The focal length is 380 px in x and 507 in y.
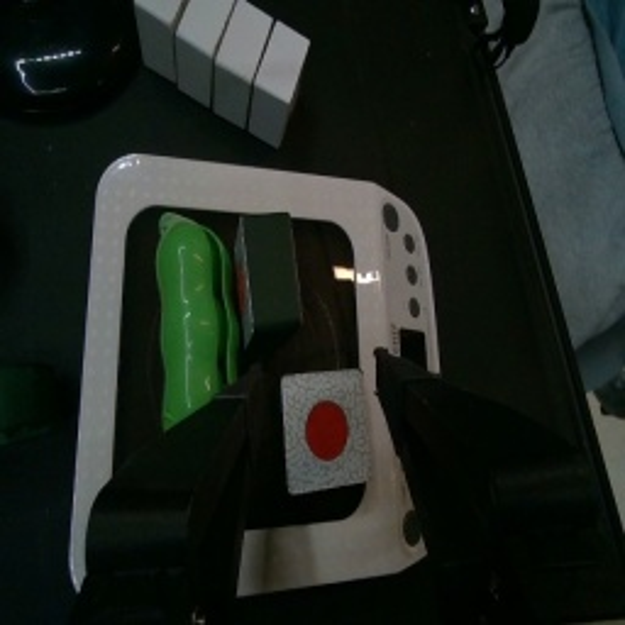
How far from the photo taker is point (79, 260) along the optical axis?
6.99 inches

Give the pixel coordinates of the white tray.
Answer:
[123, 318]

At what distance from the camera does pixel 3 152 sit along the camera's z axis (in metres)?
0.178

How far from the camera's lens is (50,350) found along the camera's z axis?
0.550 feet

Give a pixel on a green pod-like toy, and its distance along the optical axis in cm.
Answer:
[186, 318], 14.1 cm

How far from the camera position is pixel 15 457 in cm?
15.6
